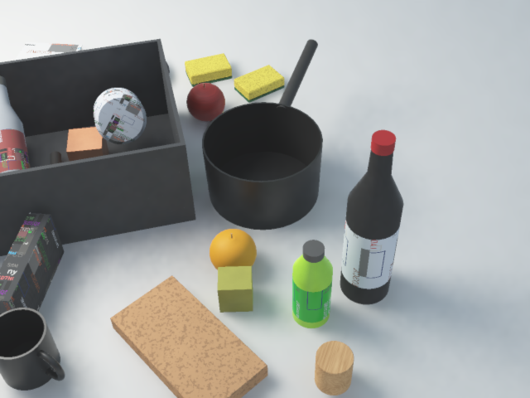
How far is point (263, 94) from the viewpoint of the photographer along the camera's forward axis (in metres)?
1.42

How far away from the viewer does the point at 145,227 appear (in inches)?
46.19

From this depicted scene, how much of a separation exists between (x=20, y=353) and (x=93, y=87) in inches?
20.56

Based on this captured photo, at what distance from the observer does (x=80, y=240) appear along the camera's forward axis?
1158mm

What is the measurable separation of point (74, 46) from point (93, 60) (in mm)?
307

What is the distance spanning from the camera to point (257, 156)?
4.233 feet

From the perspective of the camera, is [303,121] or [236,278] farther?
[303,121]

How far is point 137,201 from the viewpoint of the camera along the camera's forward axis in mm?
1126

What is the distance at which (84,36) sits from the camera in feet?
5.21

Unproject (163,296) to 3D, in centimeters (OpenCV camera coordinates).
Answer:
(-15.2, 14.5, 104.4)

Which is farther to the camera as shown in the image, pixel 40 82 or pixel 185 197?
pixel 40 82

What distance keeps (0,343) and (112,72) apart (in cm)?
54.1

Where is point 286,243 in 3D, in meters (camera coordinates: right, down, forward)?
(0.035, 0.073, 1.148)

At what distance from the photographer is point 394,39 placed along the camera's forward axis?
61.16 inches

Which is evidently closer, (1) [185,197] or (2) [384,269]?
(2) [384,269]

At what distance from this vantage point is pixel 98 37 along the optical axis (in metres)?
1.58

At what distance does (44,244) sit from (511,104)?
921 millimetres
